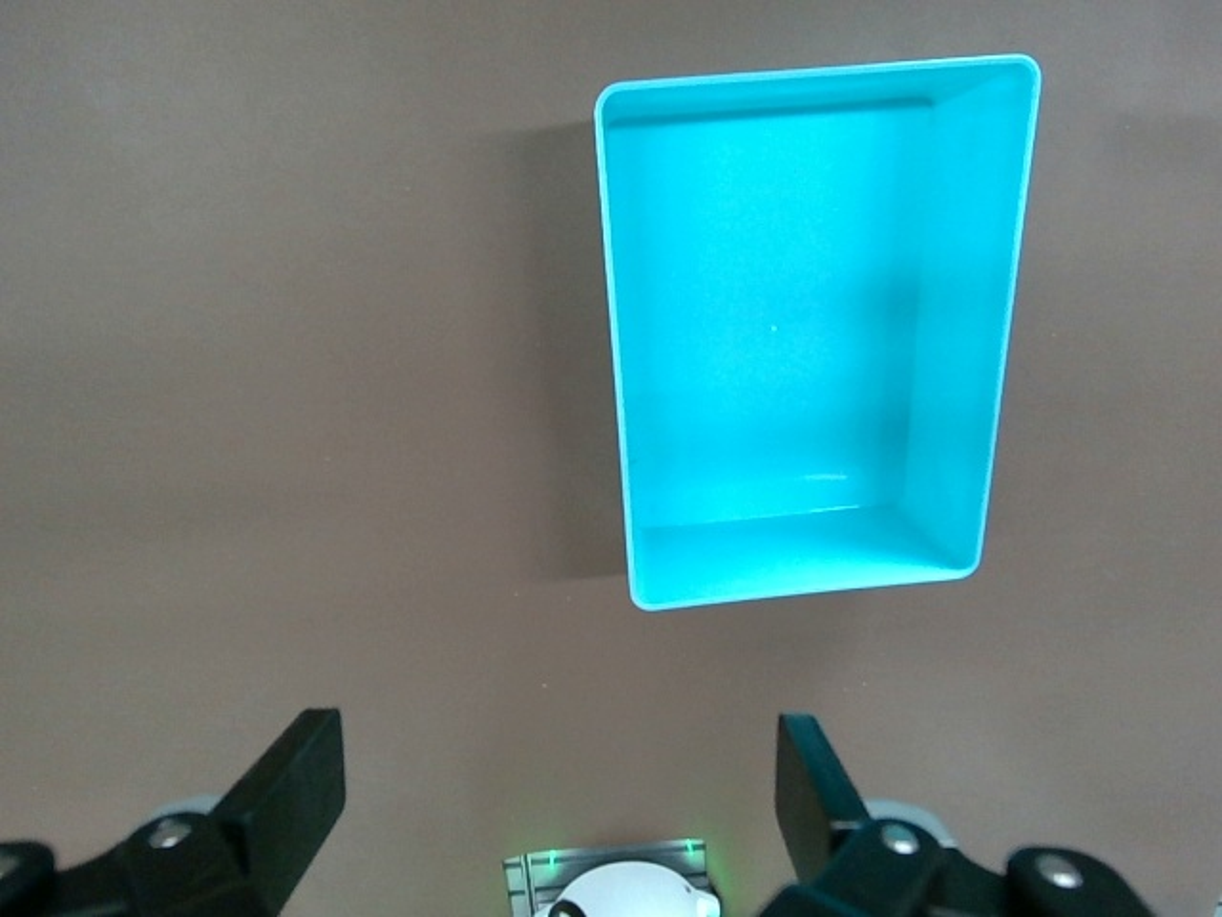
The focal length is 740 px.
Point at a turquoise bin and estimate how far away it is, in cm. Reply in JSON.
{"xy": [812, 228], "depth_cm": 51.3}
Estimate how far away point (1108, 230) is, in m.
0.53
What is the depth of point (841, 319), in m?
0.54
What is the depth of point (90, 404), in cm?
52.1
